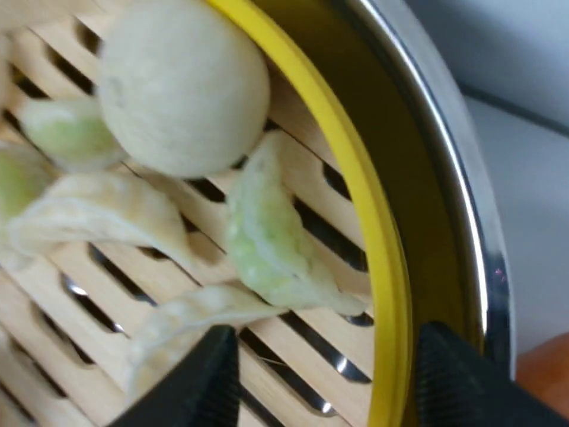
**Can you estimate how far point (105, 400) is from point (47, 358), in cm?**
~2.8 centimetres

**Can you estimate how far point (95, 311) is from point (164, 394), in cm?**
~13.5 centimetres

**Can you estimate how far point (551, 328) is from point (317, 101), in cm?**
~12.1 centimetres

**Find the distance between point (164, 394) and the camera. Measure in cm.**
~8.6 centimetres

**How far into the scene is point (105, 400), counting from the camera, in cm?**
~20.6 centimetres

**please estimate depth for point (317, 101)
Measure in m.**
~0.118 metres

